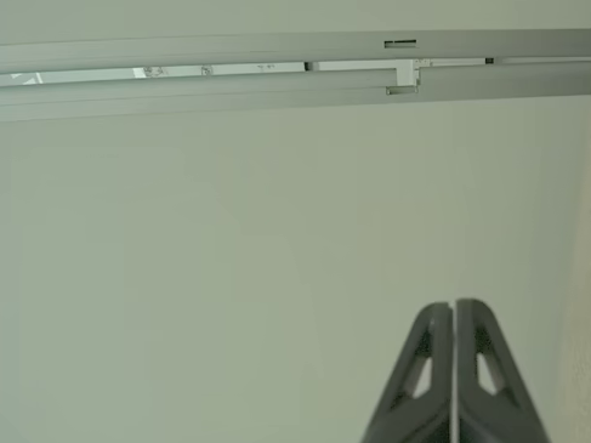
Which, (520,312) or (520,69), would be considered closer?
(520,69)

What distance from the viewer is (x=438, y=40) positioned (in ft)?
2.17

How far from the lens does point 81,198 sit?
0.80m

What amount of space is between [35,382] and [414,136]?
663mm

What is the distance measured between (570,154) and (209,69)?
43.3 cm

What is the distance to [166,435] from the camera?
38.71 inches

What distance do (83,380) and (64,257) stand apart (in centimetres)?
21.1

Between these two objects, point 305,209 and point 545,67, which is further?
point 305,209

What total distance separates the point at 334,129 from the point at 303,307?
0.26 meters

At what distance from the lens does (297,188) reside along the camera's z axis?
0.76m

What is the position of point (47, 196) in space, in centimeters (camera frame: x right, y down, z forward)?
(-29.2, -2.8, 80.5)

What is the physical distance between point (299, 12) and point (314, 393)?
0.55m

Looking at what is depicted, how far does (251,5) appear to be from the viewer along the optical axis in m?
0.68

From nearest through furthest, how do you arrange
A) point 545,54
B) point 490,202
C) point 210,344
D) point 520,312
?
point 545,54 < point 490,202 < point 520,312 < point 210,344

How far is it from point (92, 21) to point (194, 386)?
1.683ft

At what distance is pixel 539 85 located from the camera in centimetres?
66.3

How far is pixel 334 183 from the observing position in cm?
75.2

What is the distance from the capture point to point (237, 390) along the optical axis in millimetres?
926

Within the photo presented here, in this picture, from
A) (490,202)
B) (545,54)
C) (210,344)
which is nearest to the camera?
(545,54)

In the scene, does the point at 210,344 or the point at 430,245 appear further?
the point at 210,344

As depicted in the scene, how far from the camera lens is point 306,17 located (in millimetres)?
676

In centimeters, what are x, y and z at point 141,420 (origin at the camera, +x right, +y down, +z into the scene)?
(-23.5, 31.0, 97.4)

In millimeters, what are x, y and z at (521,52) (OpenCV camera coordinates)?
(252, -193, 652)
